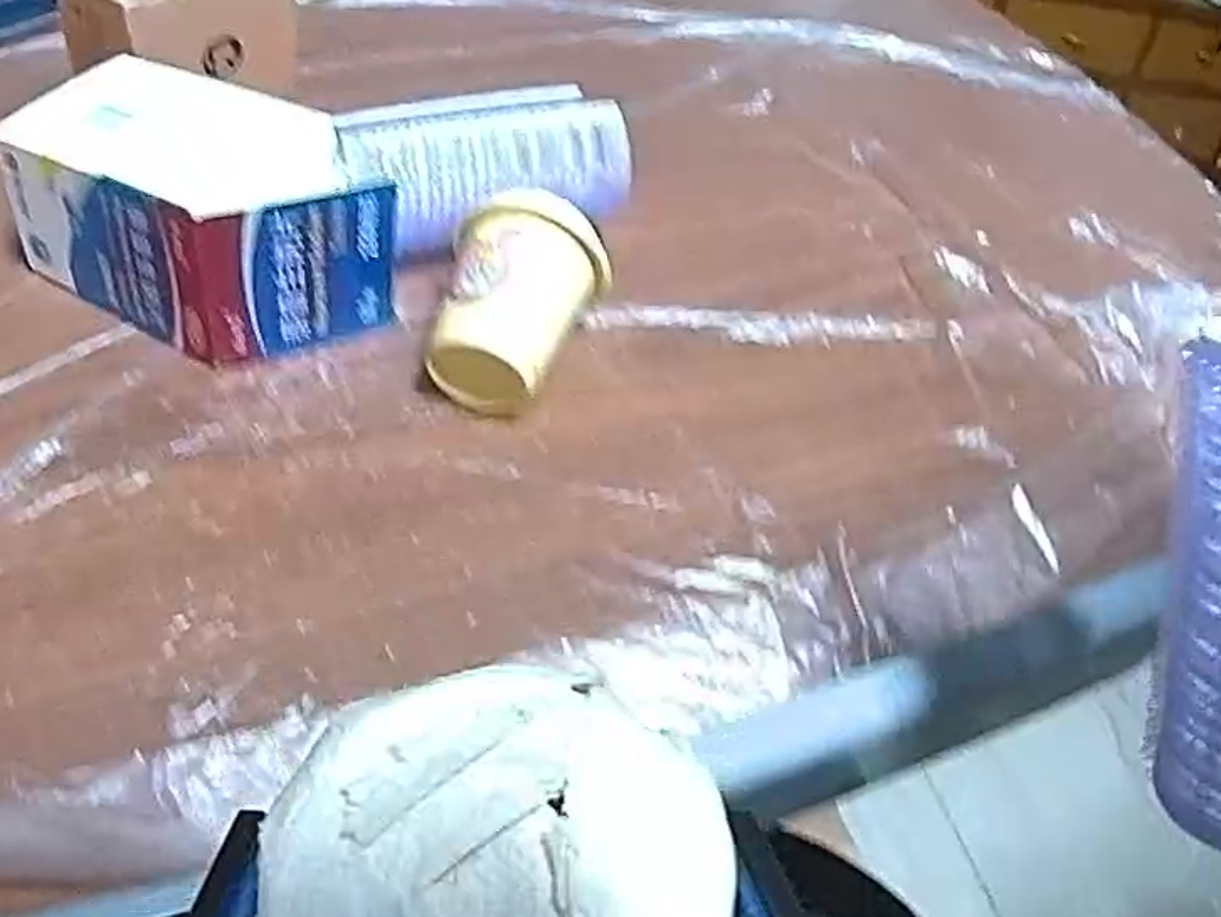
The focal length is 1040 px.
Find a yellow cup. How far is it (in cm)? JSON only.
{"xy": [513, 300], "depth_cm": 21.1}
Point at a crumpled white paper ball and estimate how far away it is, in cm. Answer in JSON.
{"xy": [493, 906], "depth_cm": 9.7}
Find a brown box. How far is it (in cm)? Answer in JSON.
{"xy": [174, 0], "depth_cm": 24.4}
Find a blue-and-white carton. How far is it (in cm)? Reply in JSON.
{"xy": [199, 224], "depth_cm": 19.8}
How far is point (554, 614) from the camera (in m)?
0.20
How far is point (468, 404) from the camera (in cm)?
22.7
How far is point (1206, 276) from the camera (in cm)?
28.6
